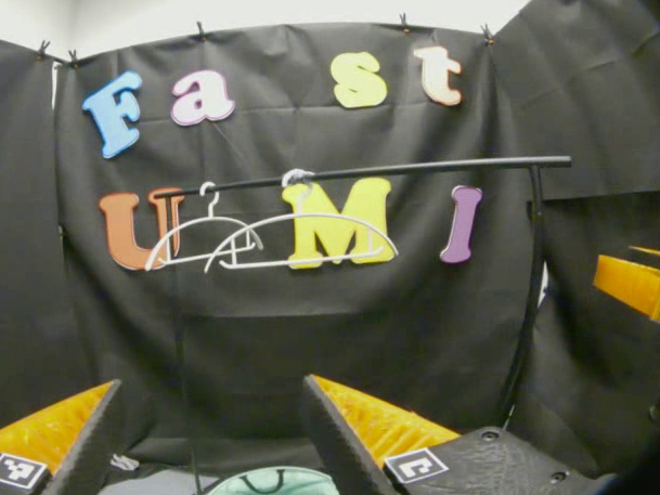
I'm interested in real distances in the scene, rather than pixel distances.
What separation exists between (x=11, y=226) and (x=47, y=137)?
0.39 meters

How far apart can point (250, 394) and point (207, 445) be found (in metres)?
0.33

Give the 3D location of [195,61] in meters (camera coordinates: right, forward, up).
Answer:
(-0.401, 0.947, 0.721)

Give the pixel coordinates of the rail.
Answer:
[389, 169]

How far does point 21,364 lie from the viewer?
0.66m

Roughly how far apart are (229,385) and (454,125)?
3.940 ft

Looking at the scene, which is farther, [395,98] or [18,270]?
[395,98]

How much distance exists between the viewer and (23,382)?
652mm

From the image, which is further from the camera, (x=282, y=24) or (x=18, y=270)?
(x=282, y=24)

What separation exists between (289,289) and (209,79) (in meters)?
0.81

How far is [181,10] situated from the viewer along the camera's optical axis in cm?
121.4

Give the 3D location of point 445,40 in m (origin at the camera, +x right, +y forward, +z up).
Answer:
(0.477, 0.959, 0.772)

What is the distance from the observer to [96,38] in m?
1.16

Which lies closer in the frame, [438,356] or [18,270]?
[18,270]

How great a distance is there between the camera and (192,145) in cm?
97.7

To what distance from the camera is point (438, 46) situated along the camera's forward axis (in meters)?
0.97

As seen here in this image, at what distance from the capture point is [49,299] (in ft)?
2.62

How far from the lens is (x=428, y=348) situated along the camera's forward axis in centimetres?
112.1
